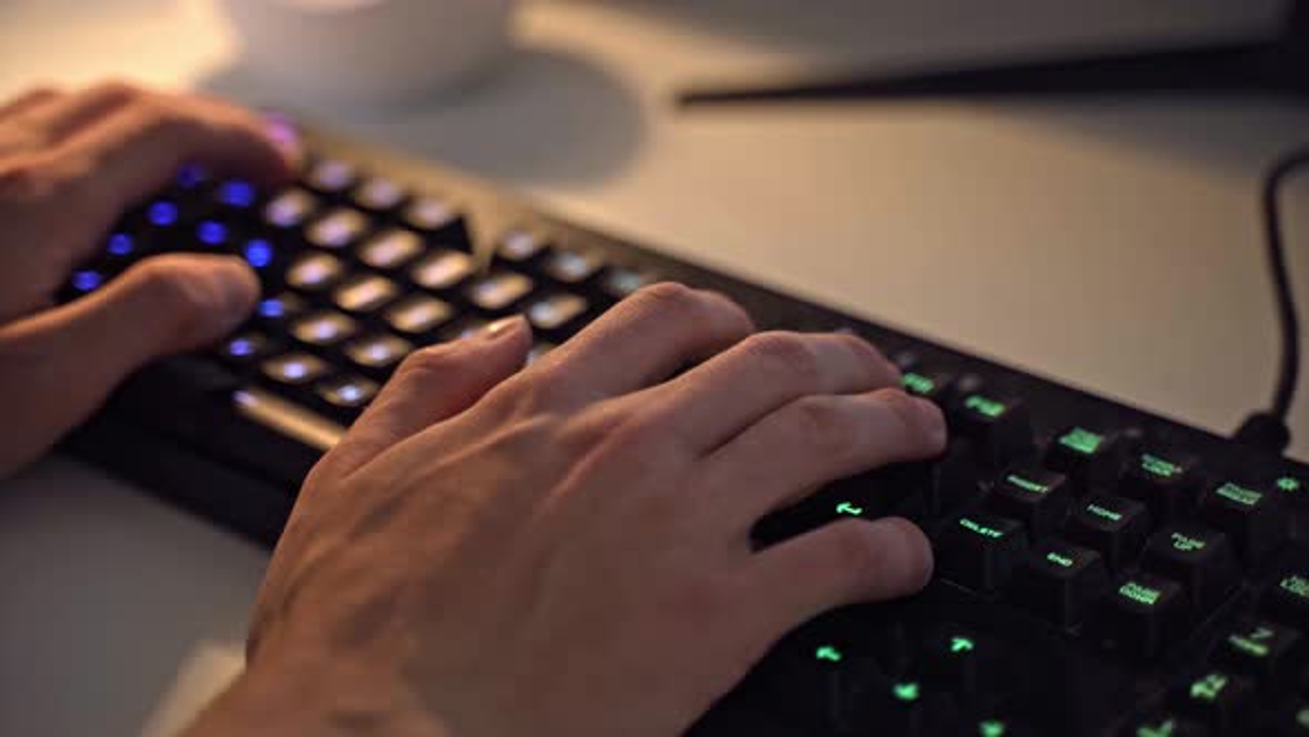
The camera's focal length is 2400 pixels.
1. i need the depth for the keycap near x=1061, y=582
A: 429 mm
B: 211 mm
A
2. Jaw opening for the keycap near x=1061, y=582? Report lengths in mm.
18 mm
